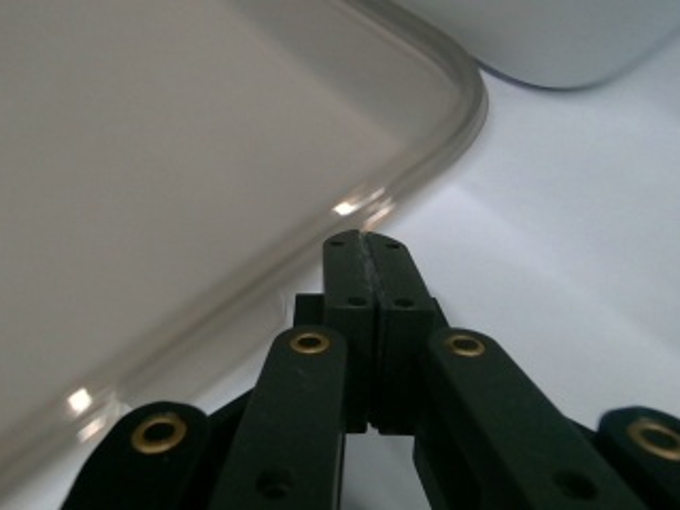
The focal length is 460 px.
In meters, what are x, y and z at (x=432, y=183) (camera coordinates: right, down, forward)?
(0.027, -0.021, 0.134)

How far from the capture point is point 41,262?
0.412 ft

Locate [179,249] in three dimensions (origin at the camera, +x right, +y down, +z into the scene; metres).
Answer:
(-0.044, -0.001, 0.126)

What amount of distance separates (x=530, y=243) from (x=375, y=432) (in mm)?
65

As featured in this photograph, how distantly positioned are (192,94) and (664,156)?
0.148 m

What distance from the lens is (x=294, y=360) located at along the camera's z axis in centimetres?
6.6

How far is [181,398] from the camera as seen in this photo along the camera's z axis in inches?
3.63

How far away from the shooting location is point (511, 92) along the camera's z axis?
15.1cm

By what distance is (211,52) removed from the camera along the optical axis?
166mm

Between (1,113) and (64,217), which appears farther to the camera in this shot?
(1,113)

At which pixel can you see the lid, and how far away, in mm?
(137,173), 140 mm

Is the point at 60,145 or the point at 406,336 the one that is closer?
the point at 406,336

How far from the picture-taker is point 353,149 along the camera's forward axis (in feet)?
0.464

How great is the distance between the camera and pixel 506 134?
0.143 meters

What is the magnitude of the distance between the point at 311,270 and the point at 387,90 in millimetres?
76

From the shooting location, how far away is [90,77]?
0.531ft
